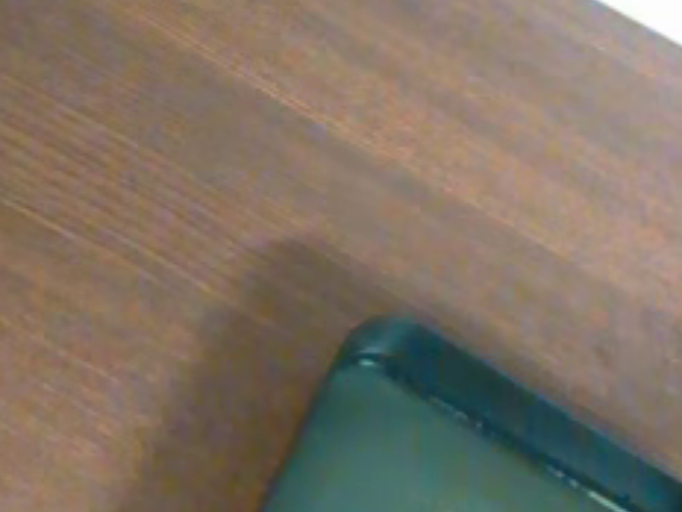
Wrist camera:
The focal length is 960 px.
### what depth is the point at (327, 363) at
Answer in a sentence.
The depth is 15.4 inches.

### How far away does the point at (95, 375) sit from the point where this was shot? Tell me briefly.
Close to 14.0 inches.

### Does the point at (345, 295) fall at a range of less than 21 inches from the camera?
Yep.

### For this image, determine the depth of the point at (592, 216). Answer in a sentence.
It's roughly 18.6 inches from the lens.

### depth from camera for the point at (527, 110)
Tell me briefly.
Looks like 19.1 inches.

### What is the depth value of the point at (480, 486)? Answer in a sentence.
It's about 15.4 inches away.

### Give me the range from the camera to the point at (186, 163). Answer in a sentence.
The camera is 16.0 inches from the point at (186, 163).

